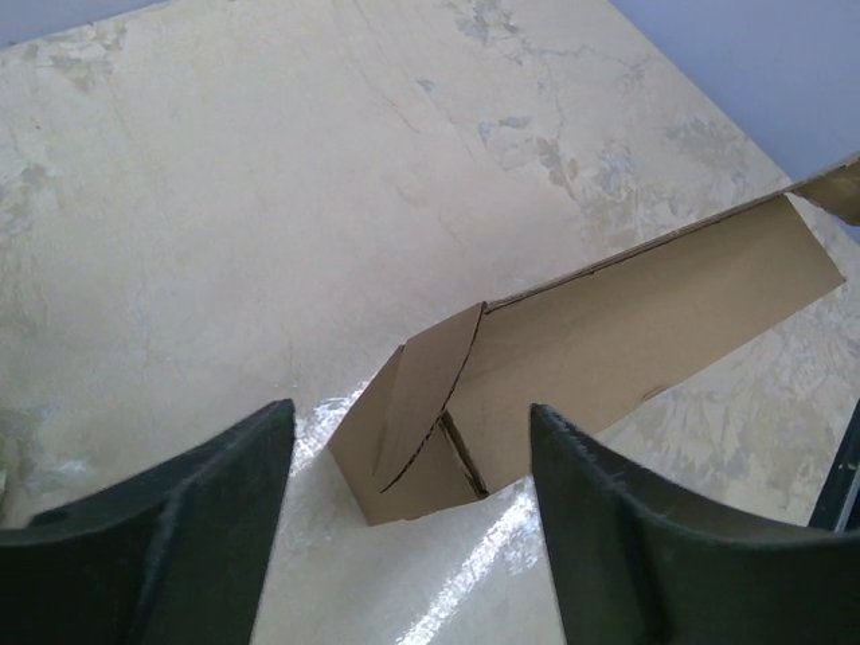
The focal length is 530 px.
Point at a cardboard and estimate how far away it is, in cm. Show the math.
Position in the image: (595, 341)
Edges: (577, 272), (644, 400)
Size in pixels = √((644 − 577)² + (400 − 272)²) = 144 px
Actual size ≈ 6.0 cm
Depth = focal length × actual size / size in pixels = 530 × 6.0 / 144 = 22.1 cm
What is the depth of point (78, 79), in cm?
38.3
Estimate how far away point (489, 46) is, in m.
0.550
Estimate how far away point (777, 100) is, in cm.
64.1
